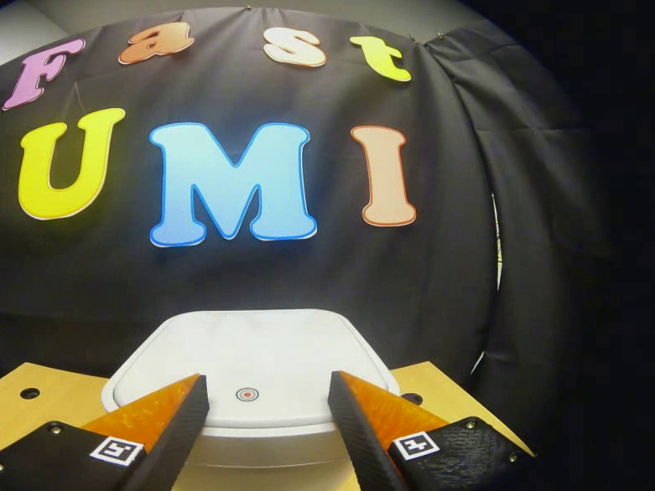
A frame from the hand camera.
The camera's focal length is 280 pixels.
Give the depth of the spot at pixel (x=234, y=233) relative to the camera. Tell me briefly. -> The range from the camera to the spot at pixel (x=234, y=233) is 508 mm.
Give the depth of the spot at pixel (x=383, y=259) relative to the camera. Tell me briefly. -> The range from the camera to the spot at pixel (x=383, y=259) is 655 mm.
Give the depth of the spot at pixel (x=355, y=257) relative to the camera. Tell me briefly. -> The range from the camera to the spot at pixel (x=355, y=257) is 625 mm.
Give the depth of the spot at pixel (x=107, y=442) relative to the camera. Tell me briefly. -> The range from the camera to the spot at pixel (x=107, y=442) is 41 mm.
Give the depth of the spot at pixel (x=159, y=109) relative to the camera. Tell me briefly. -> The range from the camera to the spot at pixel (x=159, y=109) is 441 mm.
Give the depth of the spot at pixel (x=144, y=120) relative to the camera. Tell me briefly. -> The range from the camera to the spot at pixel (x=144, y=120) is 429 mm.
